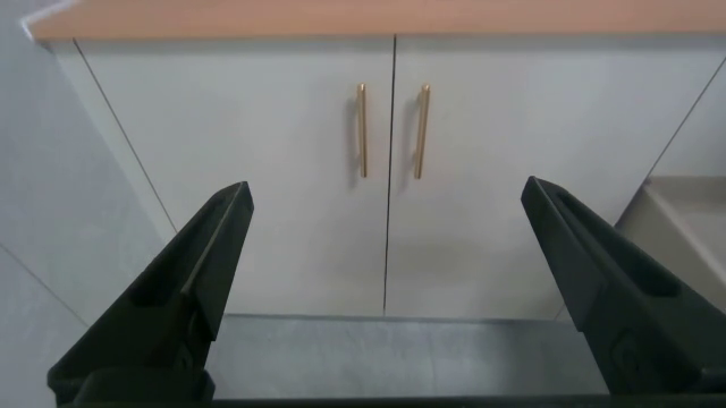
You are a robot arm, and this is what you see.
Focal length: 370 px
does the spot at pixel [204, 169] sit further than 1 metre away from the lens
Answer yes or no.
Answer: No.
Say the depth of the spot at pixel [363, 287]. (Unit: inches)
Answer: I'd estimate 30.9 inches.
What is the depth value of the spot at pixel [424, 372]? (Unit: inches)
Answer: I'd say 34.9 inches.
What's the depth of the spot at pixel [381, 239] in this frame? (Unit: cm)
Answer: Estimated at 67.0 centimetres.
